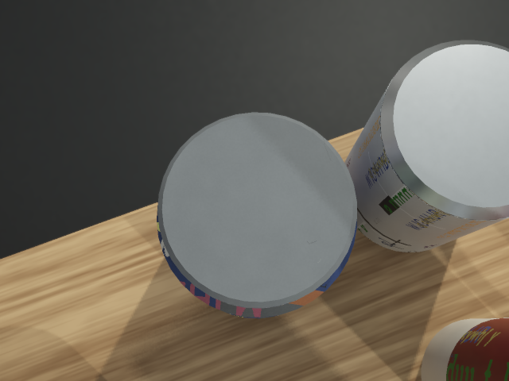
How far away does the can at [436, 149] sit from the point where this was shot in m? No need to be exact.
about 0.21 metres

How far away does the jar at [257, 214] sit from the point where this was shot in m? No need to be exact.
about 0.21 metres

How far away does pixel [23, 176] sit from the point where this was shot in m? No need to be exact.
about 1.01 metres

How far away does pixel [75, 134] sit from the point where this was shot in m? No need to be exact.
about 1.02 metres

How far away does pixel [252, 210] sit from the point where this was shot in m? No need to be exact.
about 0.21 metres

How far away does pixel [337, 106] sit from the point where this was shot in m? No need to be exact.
about 1.04 metres

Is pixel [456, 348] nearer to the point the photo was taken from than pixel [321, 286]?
no

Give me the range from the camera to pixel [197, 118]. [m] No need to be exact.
about 1.03 metres

